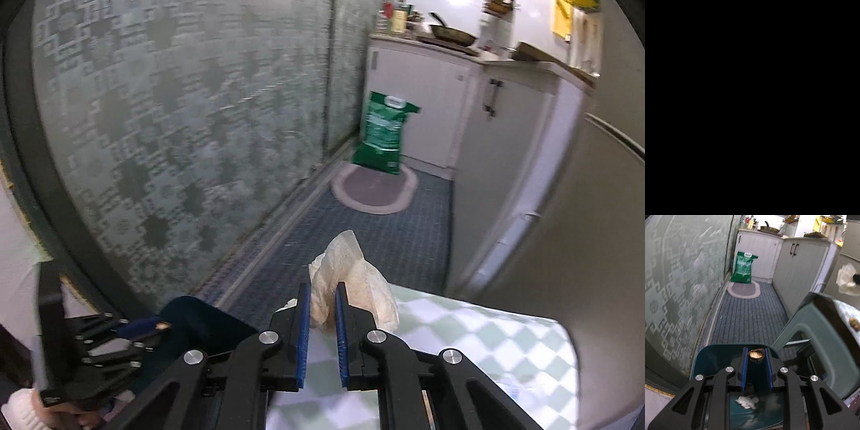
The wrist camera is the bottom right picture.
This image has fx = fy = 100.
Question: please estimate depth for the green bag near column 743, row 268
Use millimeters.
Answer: 1129 millimeters

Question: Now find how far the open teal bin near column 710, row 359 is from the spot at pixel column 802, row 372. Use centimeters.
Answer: 53.5 centimeters

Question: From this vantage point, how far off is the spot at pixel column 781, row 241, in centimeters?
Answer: 95.7 centimeters

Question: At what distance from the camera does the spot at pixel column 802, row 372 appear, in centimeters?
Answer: 51.9 centimeters

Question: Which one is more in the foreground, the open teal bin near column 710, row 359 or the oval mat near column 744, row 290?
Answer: the open teal bin

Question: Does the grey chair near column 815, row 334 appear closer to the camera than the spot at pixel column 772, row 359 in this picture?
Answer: no

